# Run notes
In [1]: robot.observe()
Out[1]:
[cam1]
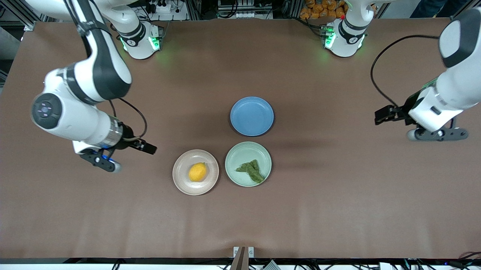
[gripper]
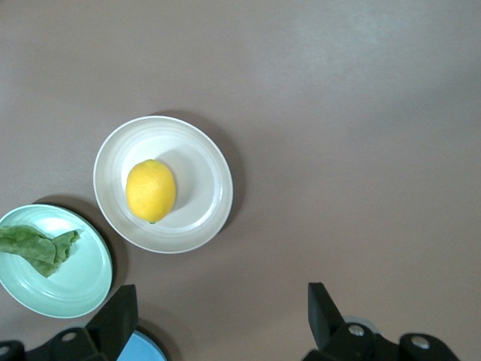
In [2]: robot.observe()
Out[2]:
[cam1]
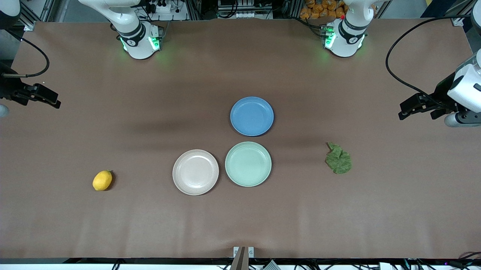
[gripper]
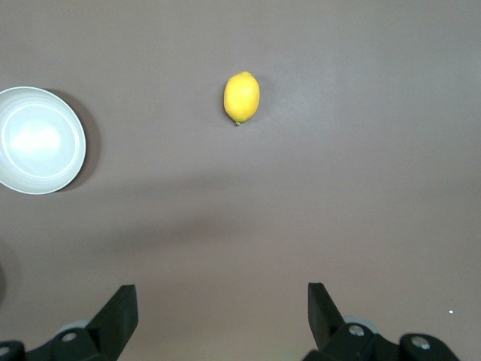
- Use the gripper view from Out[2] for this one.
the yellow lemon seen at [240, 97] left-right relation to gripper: Right
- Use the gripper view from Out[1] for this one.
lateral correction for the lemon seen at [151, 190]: 4in left
